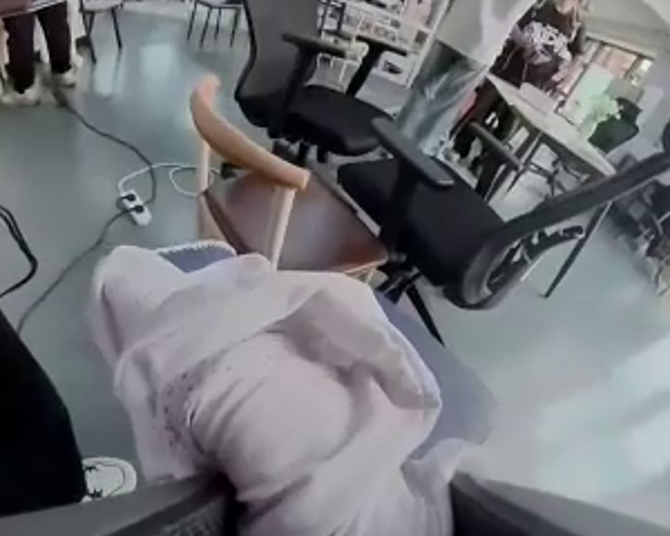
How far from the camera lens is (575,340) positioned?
68.59 inches

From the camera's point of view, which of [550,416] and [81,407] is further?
[550,416]

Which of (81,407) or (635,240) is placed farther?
(635,240)

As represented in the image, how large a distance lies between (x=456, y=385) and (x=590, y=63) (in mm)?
8793

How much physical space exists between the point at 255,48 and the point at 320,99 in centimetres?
33.9

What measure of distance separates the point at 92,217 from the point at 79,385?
0.797m

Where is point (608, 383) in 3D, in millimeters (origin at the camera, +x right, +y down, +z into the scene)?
(1648, 649, 1581)

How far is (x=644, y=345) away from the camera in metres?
1.991

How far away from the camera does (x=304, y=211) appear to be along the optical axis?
0.990 meters

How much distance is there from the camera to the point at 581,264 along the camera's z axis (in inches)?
96.33

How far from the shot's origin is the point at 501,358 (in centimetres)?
147.4

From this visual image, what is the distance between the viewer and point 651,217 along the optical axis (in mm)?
3215

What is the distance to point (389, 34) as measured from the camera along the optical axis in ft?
13.506

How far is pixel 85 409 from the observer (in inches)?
33.16

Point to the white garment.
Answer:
(286, 418)

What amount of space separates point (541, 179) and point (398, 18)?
8.630 feet

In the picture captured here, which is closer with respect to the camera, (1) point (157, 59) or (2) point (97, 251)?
(2) point (97, 251)

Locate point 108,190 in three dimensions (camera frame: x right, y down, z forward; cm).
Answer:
(-109.3, -39.6, 147.6)
